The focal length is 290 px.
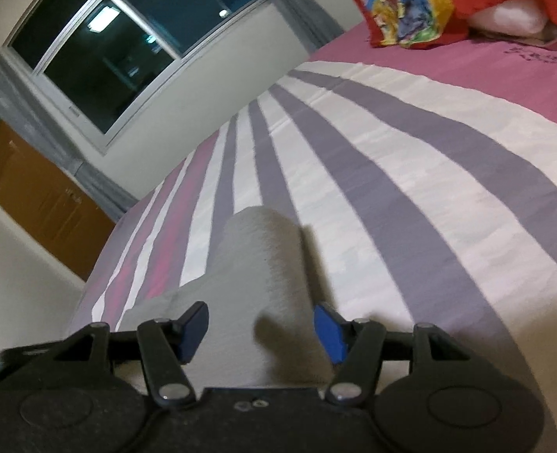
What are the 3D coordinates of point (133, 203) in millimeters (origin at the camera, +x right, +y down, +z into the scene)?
(-1079, -186, 1975)

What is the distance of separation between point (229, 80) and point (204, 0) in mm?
658

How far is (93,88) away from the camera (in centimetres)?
166.6

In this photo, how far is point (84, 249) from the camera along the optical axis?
85.25 inches

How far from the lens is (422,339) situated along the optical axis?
0.08 metres

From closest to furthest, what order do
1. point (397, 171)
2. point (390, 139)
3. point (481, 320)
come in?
point (481, 320)
point (397, 171)
point (390, 139)

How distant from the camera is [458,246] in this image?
17.6 centimetres

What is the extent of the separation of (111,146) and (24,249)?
137.8 centimetres

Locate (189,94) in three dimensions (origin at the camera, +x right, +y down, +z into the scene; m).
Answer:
(-0.599, -0.916, 1.784)

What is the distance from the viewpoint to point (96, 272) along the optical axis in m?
0.98

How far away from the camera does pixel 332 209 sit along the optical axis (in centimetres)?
30.0

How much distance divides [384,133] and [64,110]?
231.7 centimetres

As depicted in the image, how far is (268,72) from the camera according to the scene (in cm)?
178.6

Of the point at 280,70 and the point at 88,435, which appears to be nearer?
the point at 88,435

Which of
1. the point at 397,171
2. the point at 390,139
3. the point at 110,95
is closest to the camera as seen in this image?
the point at 397,171

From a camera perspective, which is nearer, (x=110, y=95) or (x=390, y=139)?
(x=390, y=139)

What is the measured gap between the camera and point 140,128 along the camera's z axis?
72.12 inches

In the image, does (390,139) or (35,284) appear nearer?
(390,139)

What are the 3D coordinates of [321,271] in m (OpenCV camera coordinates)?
(0.038, 0.040, 0.254)

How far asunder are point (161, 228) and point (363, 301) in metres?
0.62

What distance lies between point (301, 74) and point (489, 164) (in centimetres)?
85.9

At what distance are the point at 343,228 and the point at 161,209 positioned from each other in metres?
0.73

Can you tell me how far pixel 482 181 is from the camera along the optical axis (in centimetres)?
19.1
